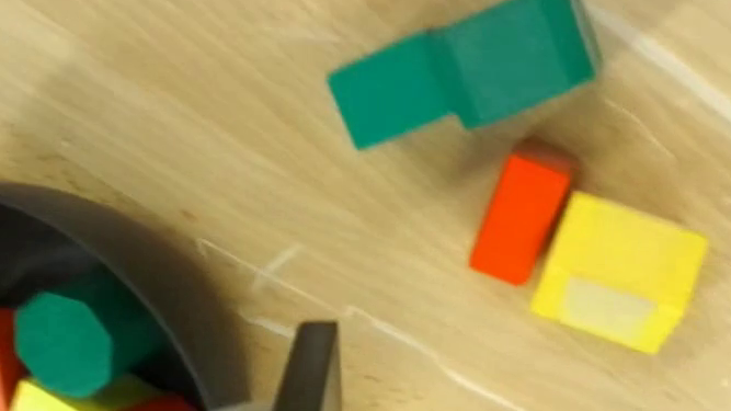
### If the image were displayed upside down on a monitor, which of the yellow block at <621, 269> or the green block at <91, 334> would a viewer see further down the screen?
the yellow block

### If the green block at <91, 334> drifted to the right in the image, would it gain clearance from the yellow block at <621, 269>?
no

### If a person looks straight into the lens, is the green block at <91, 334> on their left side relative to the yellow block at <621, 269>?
no

